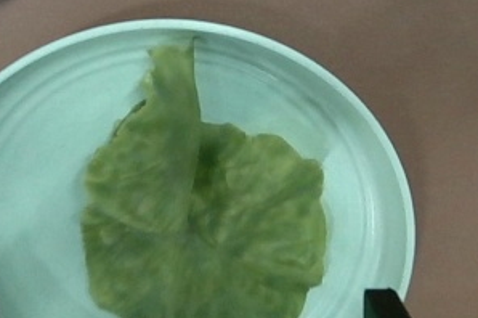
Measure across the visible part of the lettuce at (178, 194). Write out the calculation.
True size: about 9.7 cm
Opposite edges: (87, 194), (321, 194)
Size in the image = 321 - 87 = 234 px
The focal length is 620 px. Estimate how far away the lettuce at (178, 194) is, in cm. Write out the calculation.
Depth = focal length * true size / size in the image = 620 * 9.7 / 234 = 25.7 cm
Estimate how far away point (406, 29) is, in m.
0.251
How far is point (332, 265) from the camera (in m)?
0.273
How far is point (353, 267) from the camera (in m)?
0.270
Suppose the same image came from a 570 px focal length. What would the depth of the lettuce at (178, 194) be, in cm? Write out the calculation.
Depth = focal length * true size / size in the image = 570 * 9.7 / 234 = 23.6 cm
